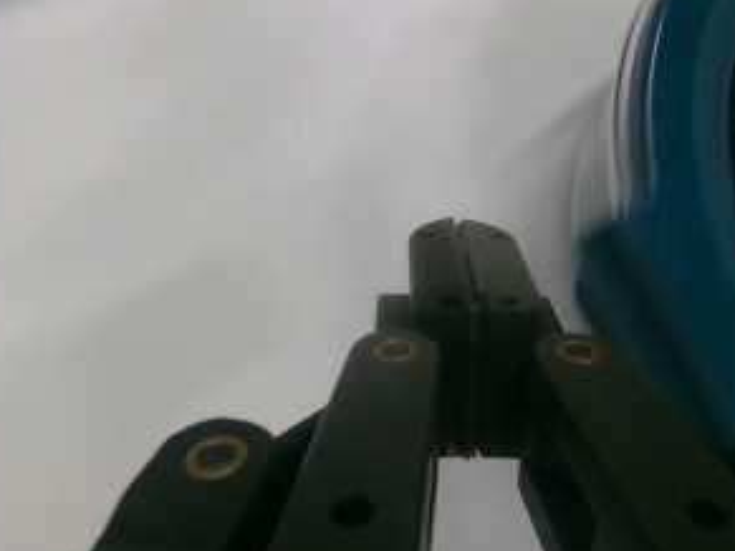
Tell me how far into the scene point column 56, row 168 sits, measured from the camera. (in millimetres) 154
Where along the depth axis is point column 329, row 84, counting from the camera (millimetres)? 164
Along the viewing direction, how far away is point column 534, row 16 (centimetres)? 17.4
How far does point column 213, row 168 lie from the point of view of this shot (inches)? 6.2
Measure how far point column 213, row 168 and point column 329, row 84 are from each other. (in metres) 0.042
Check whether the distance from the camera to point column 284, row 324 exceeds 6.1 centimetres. yes
